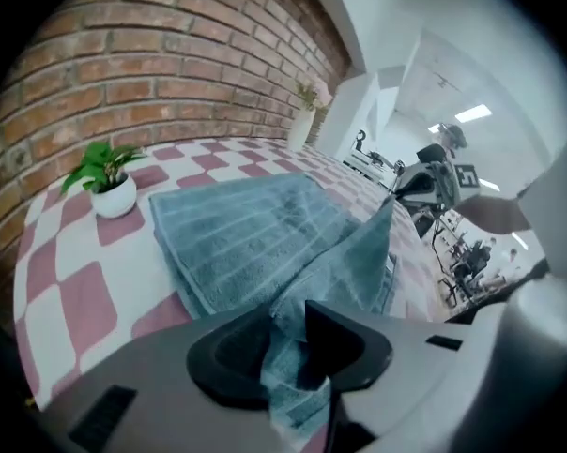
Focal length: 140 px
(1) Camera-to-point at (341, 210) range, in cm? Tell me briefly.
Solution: About 32.0 centimetres.
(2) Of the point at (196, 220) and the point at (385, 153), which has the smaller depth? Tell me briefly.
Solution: That would be the point at (196, 220).
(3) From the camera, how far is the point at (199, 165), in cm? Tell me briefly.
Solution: Approximately 26.2 centimetres.
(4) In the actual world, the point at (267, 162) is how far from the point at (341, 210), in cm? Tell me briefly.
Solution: Around 23.9 centimetres.
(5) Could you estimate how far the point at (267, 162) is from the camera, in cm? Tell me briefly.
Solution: 38.0 centimetres from the camera.
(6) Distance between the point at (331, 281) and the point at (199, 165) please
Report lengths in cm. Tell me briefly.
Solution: approx 32.3 centimetres
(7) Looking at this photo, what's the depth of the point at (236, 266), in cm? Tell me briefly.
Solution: Maybe 14.3 centimetres.
